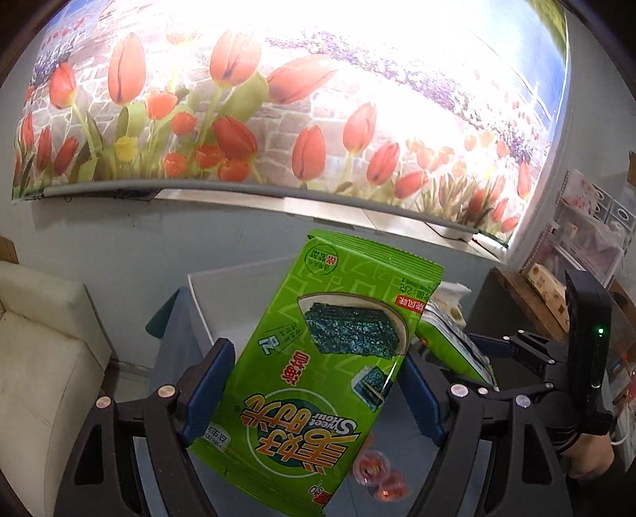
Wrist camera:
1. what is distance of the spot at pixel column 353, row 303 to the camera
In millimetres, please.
That's 107 mm.
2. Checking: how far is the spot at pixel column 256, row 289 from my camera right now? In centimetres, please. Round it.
Roughly 35 cm from the viewpoint.
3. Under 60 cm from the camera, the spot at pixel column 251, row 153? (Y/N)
Y
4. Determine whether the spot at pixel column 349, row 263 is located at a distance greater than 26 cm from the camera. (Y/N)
N
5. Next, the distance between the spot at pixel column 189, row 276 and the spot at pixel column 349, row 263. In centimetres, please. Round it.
Best guess: 22 cm.
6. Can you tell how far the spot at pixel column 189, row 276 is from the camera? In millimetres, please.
It's 264 mm away.
